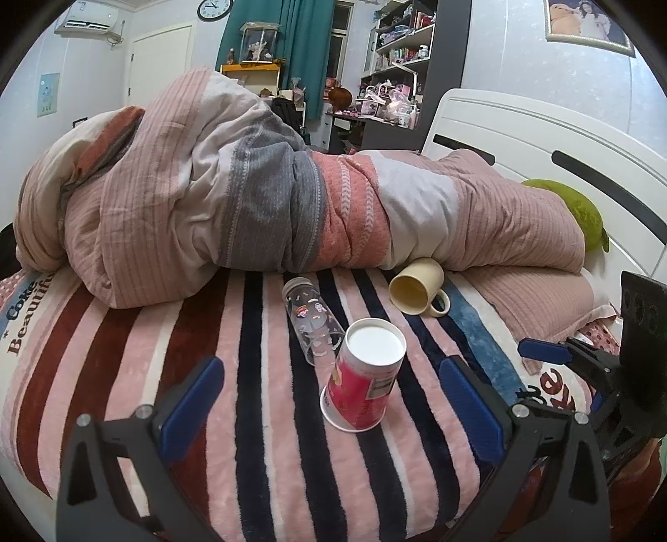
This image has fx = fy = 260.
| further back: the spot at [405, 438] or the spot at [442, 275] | spot at [442, 275] |
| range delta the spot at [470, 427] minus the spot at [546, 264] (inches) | -13.8 |
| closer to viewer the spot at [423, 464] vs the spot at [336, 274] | spot at [423, 464] |
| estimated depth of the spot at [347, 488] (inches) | 7.9 |
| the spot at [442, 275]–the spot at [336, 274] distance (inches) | 8.3 |
